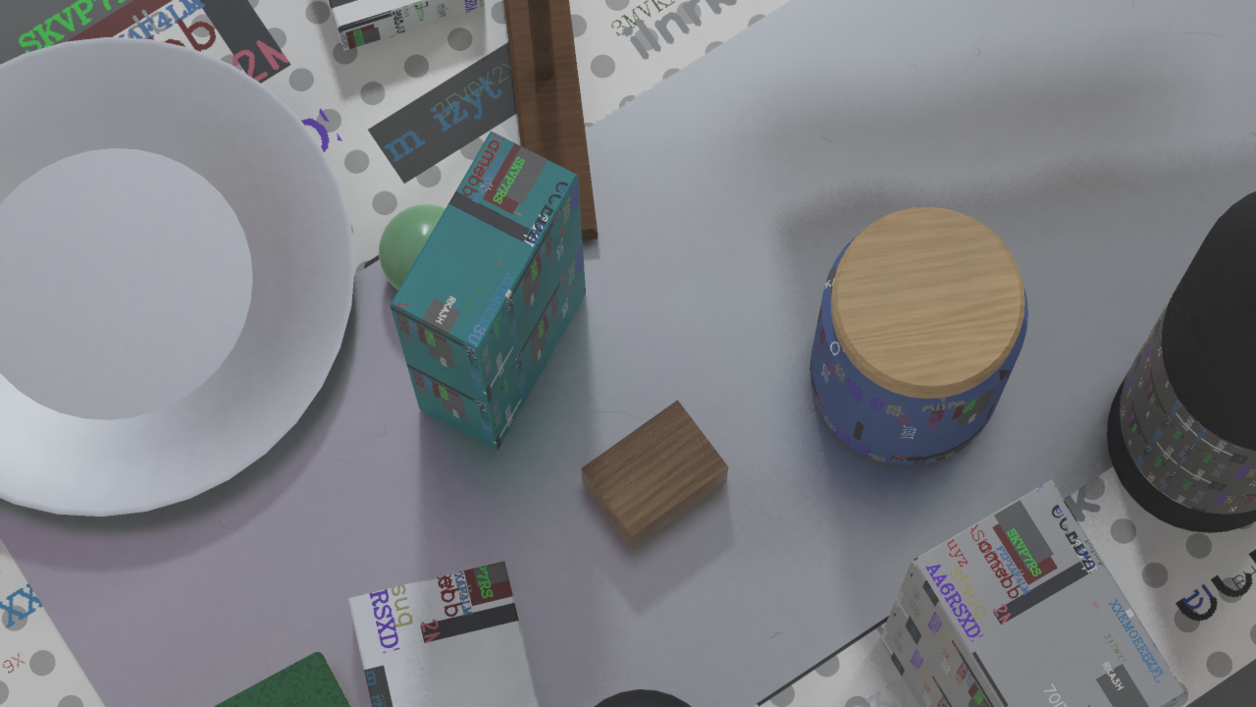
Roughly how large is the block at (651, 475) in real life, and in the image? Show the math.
Physical size ≈ 5.5 cm
Endpoints: (603, 511), (705, 437)
Apparent size = √((705 - 603)² + (511 - 437)²) = 126 px
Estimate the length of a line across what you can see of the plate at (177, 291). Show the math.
Physical size ≈ 21.3 cm
Endpoints: (177, 45), (177, 502)
Apparent size = 502 - 45 = 457 px
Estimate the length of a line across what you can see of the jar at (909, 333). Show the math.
Physical size ≈ 8.4 cm
Endpoints: (820, 308), (1014, 363)
Apparent size = √((1014 - 820)² + (363 - 308)²) = 202 px
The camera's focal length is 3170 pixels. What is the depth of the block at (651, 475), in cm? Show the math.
Depth = focal length · physical size / apparent size = 3170 · 5.5 / 126 = 138.4 cm
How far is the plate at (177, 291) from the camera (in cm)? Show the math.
Depth = focal length · physical size / apparent size = 3170 · 21.3 / 457 = 147.7 cm
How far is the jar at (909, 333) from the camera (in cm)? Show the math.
Depth = focal length · physical size / apparent size = 3170 · 8.4 / 202 = 131.8 cm
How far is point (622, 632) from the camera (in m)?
1.396
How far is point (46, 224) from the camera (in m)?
1.442
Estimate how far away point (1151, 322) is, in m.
1.431
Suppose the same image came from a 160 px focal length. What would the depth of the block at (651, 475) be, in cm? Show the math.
Depth = focal length · physical size / apparent size = 160 · 5.5 / 126 = 7.0 cm
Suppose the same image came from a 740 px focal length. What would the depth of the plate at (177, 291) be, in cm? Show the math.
Depth = focal length · physical size / apparent size = 740 · 21.3 / 457 = 34.5 cm
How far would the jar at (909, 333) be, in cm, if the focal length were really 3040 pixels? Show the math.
Depth = focal length · physical size / apparent size = 3040 · 8.4 / 202 = 126.4 cm
